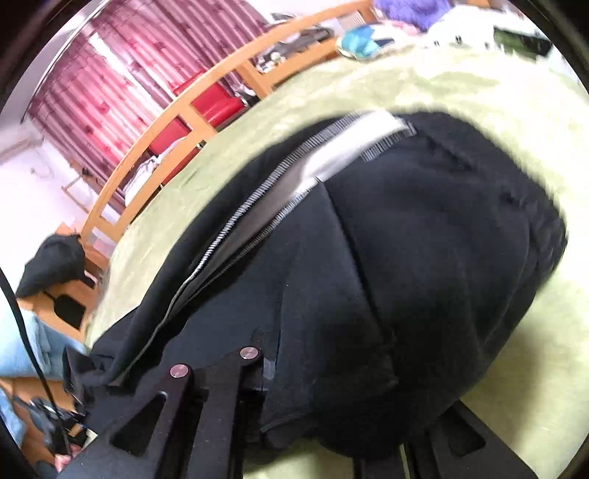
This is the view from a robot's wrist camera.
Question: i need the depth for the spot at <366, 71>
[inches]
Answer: 17.1 in

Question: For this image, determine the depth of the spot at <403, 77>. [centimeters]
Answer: 30.8 cm

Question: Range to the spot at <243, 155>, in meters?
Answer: 0.464 m

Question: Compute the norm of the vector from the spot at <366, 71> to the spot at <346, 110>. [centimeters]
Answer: 27.0 cm

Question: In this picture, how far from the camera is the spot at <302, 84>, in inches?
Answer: 24.4 in

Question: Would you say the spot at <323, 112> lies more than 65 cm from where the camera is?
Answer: no

